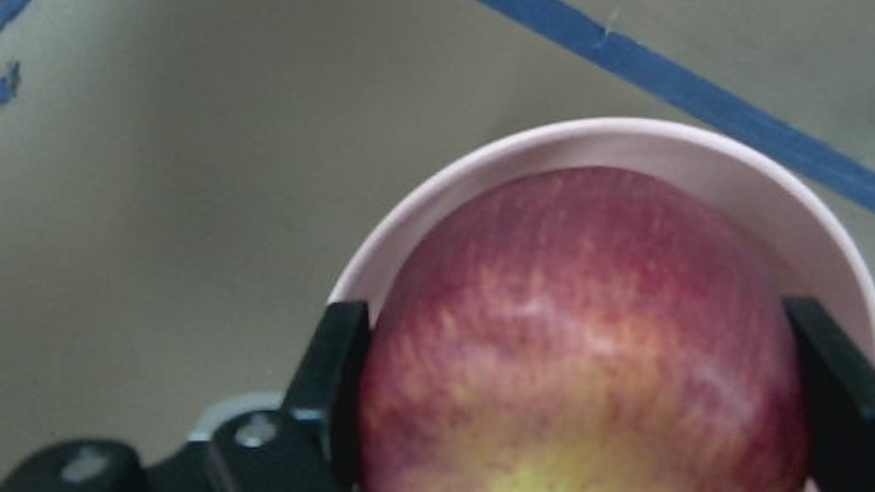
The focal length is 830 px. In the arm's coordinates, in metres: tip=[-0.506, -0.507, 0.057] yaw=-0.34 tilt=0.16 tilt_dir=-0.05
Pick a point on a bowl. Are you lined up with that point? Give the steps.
Bowl: at (817, 262)
Where the gripper would land: (570, 340)
Error right in the picture ≈ 0.078 m
Error up in the picture ≈ -0.005 m (measured in the arm's xy plane; from this camera angle, the point appears above the landing spot)
Picture right, in the arm's axes = (cos(yaw), sin(yaw)) = (cos(-0.34), sin(-0.34)) = (0.943, -0.333)
Picture up, in the arm's axes = (-sin(yaw), cos(yaw)) = (0.333, 0.943)
Move = error right * picture right + error up * picture up = 0.078 * (0.943, -0.333) + (-0.005) * (0.333, 0.943) = (0.072, -0.031) m
Target = tip + move = (-0.506, -0.507) + (0.072, -0.031) = (-0.434, -0.538) m
Distance to move = sqrt(0.072^2 + (-0.031)^2) = 0.078 m
Lined up (within 0.02 m)? 0.078 >= 0.02, so no
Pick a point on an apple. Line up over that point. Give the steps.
Apple: at (580, 395)
Where the gripper would land: (570, 340)
Error right in the picture ≈ -0.006 m
Error up in the picture ≈ 0.009 m (measured in the arm's xy plane; from this camera angle, the point appears below the landing spot)
Picture right, in the arm's axes = (cos(yaw), sin(yaw)) = (cos(-0.34), sin(-0.34)) = (0.943, -0.333)
Picture up, in the arm's axes = (-sin(yaw), cos(yaw)) = (0.333, 0.943)
Move = error right * picture right + error up * picture up = -0.006 * (0.943, -0.333) + 0.009 * (0.333, 0.943) = (-0.003, 0.010) m
Target = tip + move = (-0.506, -0.507) + (-0.003, 0.010) = (-0.509, -0.497) m
Distance to move = sqrt((-0.003)^2 + 0.010^2) = 0.010 m
Lined up already (within 0.02 m)? 0.010 < 0.02, so yes
